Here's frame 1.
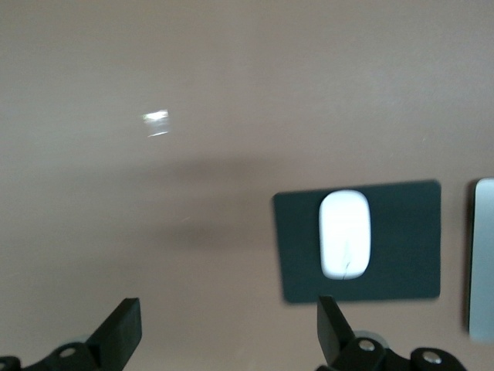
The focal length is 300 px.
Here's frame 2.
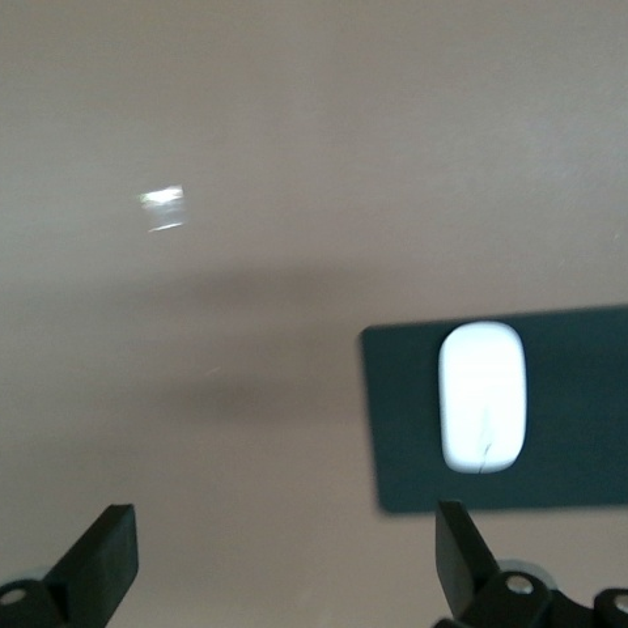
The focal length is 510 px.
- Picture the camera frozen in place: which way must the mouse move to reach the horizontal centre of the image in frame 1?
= left
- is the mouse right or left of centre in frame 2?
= right
